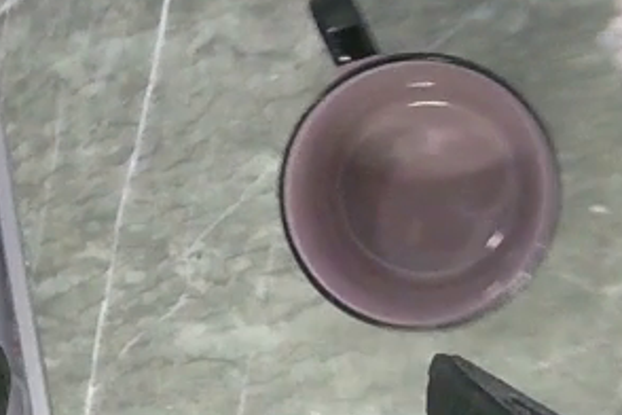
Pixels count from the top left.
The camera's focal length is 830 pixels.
Does the mauve mug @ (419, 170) measure narrower than 2 inches?
A: No
B: Yes
A
In the wrist camera image, which vertical direction is the mauve mug from the handle? Choose down or up.
A: down
B: up
A
